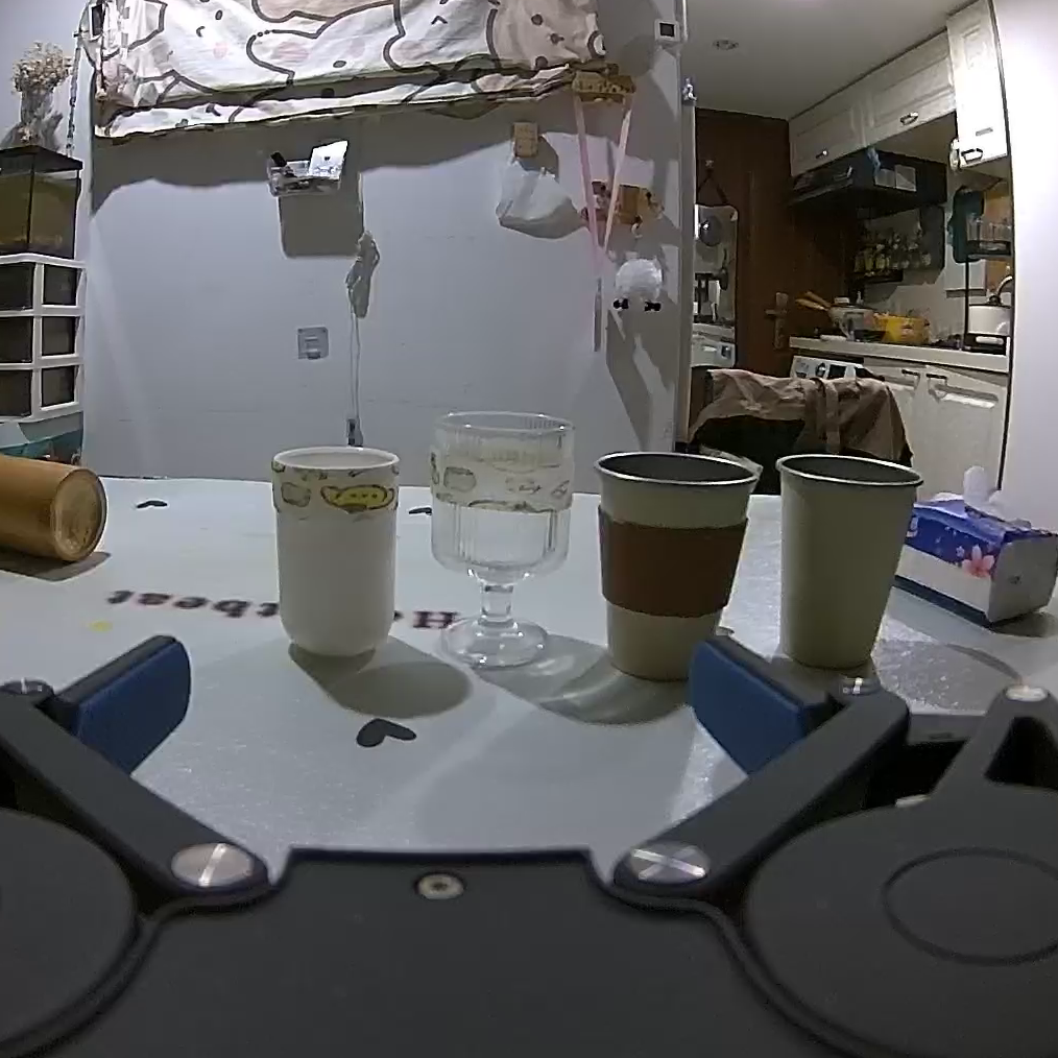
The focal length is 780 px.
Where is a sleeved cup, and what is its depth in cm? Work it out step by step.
Pixel: (671, 561)
Edges: (600, 567), (737, 567)
Span in pixels = 737 − 600 = 137 px
Actual span ≈ 6.7 cm
Depth = focal length × actual span ÷ span in pixels = 780 × 6.7 ÷ 137 = 38.1 cm
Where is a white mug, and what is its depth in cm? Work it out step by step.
Pixel: (334, 551)
Edges: (334, 446), (334, 659)
Span in pixels = 659 − 446 = 213 px
Actual span ≈ 11.1 cm
Depth = focal length × actual span ÷ span in pixels = 780 × 11.1 ÷ 213 = 40.6 cm
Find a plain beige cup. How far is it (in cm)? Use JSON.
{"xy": [843, 556], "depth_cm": 35.4}
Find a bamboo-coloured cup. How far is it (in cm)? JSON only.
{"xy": [34, 520], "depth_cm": 48.5}
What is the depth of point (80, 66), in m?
1.298
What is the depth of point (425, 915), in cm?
5.1
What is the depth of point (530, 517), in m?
0.371
